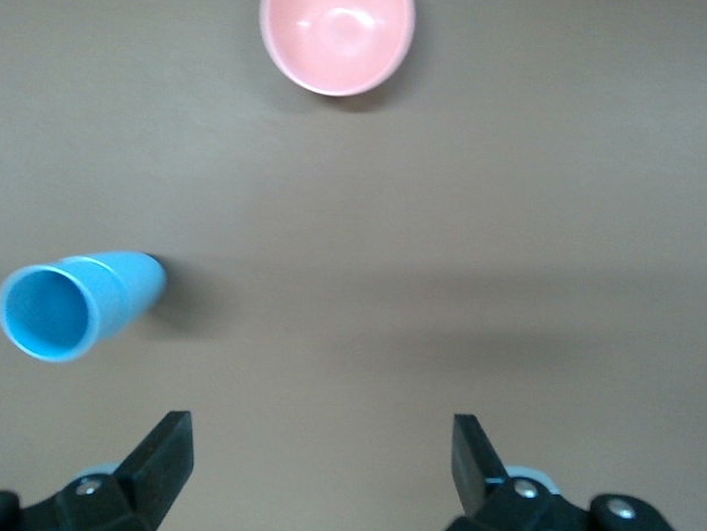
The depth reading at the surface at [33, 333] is 14.9 inches.
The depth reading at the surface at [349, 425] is 21.0 inches.
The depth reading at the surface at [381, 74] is 15.9 inches.
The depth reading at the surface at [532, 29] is 17.4 inches.
